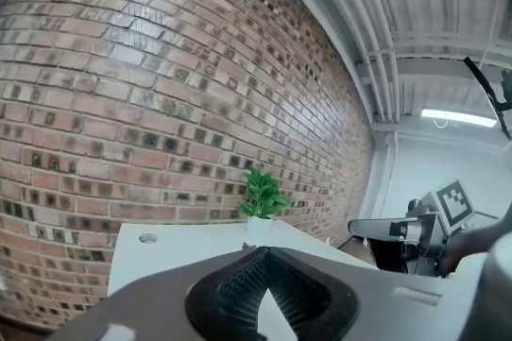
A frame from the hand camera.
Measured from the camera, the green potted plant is 57 cm away.
